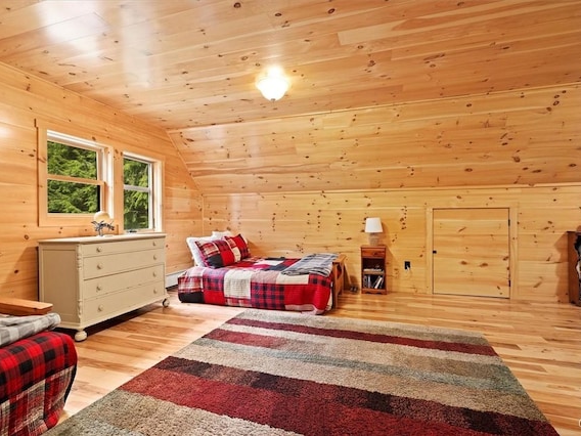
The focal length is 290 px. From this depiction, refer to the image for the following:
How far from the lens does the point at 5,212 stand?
2.46m

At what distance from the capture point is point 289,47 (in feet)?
7.38

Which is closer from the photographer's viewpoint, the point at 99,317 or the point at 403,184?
the point at 99,317

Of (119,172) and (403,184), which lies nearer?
(119,172)

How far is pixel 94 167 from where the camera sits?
11.2 ft

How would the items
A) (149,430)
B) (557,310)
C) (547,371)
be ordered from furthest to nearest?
1. (557,310)
2. (547,371)
3. (149,430)

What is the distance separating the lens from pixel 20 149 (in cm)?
257

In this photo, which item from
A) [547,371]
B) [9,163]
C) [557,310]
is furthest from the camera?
[557,310]

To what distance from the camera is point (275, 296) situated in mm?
3361

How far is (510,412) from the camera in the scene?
5.17 ft

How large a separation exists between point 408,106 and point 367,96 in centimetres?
55

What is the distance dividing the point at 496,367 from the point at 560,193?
9.41 ft

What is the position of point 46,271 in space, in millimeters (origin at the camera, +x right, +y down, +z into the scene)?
(-2171, 479, 2597)

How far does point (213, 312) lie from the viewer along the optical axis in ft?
10.9

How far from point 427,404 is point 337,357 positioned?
2.31ft

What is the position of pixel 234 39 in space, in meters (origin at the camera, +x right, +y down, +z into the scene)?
(-0.41, -1.32, 2.15)

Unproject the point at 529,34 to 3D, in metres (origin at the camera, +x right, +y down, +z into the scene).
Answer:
(1.76, -1.35, 2.12)

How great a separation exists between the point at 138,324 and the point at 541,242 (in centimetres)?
488

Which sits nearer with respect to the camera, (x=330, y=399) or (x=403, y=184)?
(x=330, y=399)

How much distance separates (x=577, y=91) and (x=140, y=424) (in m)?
4.53

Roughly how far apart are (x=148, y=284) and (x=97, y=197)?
1.22m

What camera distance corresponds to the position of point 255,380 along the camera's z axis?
6.29 feet

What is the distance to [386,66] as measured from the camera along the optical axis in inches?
99.0
